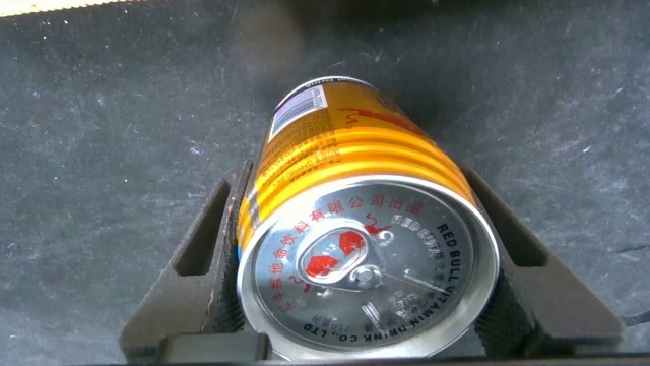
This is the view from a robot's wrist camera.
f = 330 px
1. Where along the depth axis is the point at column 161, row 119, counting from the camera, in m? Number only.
0.134
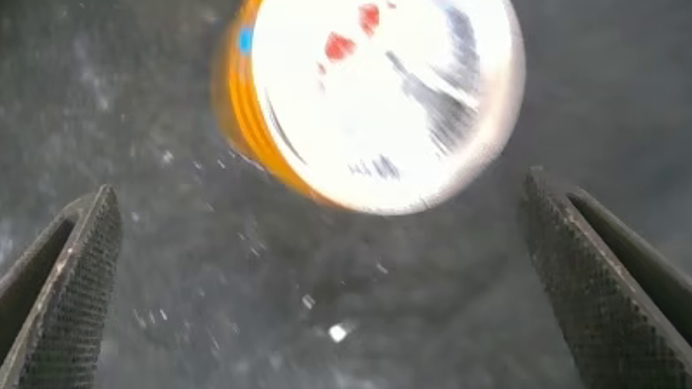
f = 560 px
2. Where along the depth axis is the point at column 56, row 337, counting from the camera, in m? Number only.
0.082
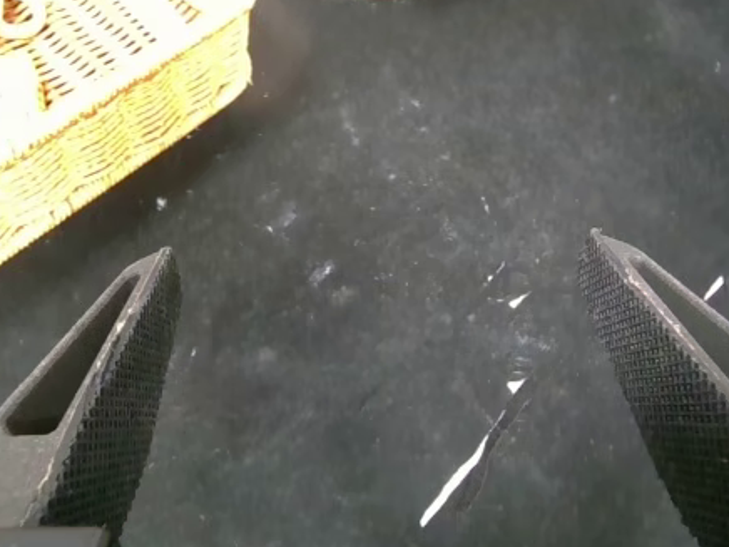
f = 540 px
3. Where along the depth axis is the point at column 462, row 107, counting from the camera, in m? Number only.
0.335
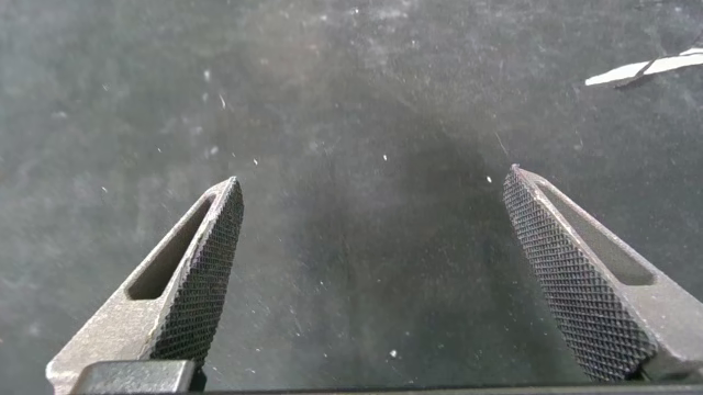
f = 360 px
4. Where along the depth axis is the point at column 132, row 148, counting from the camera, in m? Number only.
0.244
